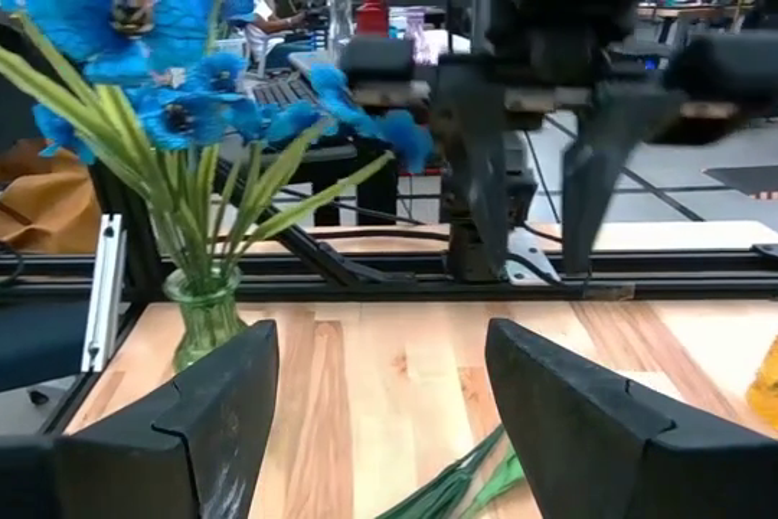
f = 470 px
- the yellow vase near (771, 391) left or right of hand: right
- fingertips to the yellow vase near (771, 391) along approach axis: 195 millimetres
